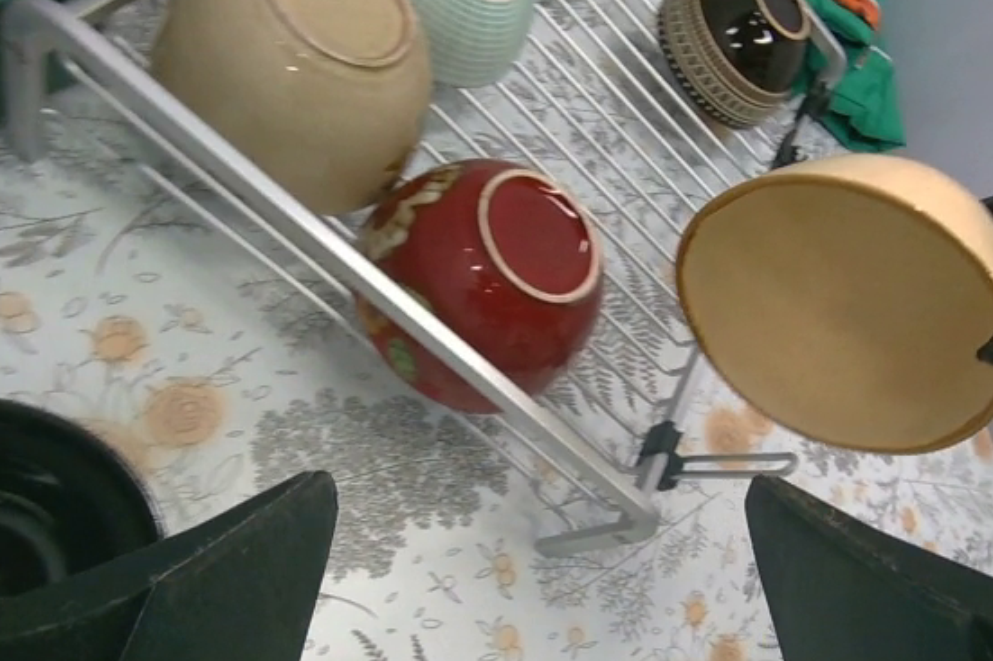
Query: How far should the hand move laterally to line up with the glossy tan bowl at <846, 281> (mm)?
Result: 96 millimetres to the right.
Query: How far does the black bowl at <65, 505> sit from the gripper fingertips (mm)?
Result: 183 millimetres.
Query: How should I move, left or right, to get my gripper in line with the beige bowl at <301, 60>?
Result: Left.
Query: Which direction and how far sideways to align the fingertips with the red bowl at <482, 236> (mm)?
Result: 24 millimetres to the left.
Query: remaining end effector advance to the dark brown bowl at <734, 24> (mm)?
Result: 391 millimetres.
